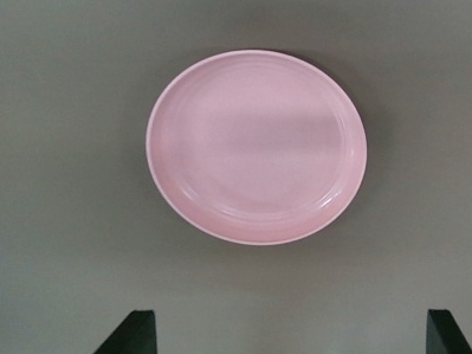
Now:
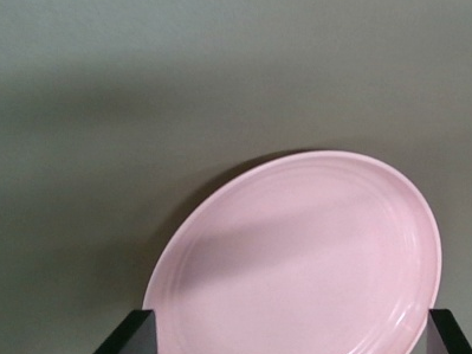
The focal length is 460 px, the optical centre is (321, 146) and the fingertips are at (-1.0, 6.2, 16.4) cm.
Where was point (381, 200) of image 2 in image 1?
[337, 122]
